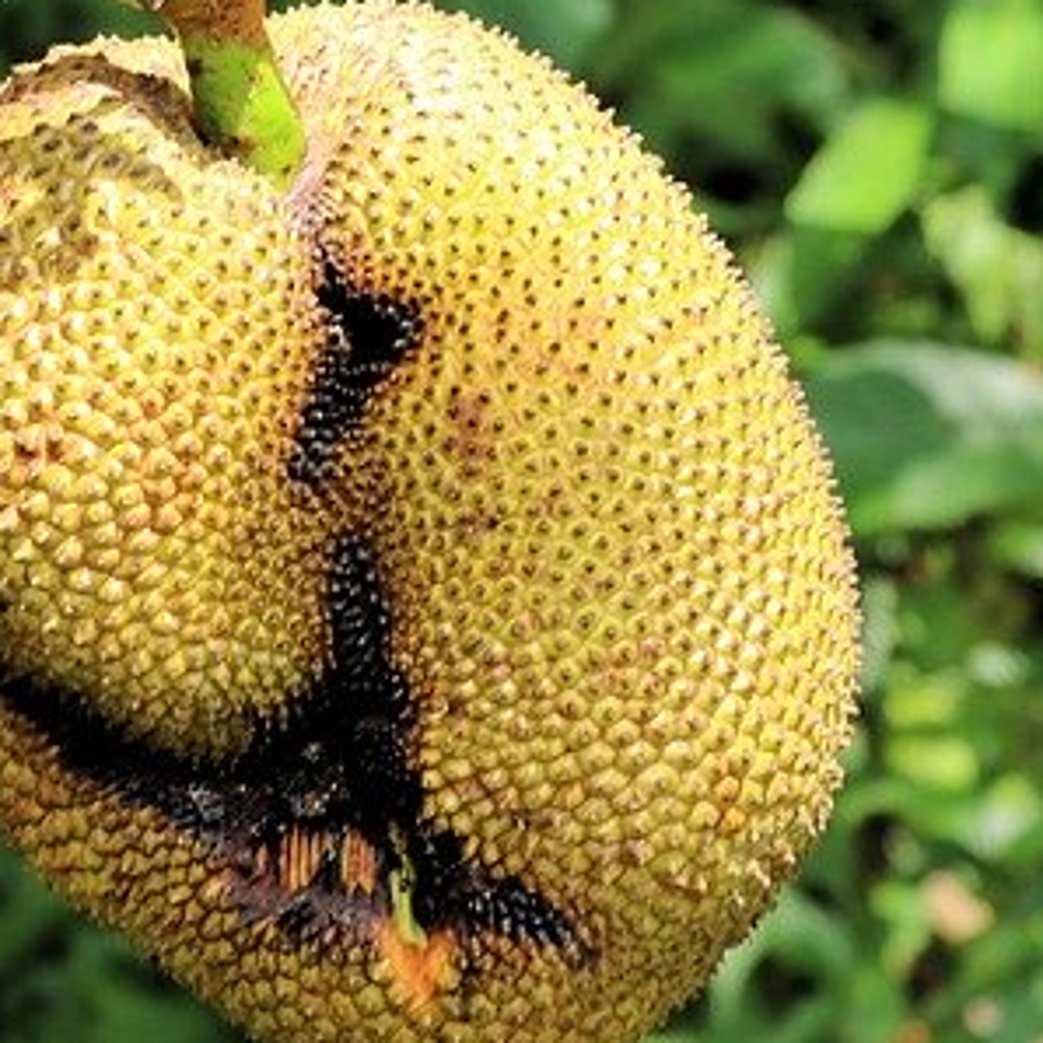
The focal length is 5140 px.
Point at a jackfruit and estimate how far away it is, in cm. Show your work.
Location: (362, 547)
Opposite edges: (57, 54), (666, 1009)
Size in pixels = √((666 - 57)² + (1009 - 54)²) = 1133 px
Physical size ≈ 26.4 cm
Distance from the camera = focal length × physical size / size in pixels = 5140 × 26.4 / 1133 = 119.8 cm
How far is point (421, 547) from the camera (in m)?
1.20
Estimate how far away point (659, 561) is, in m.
1.18
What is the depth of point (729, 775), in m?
1.18
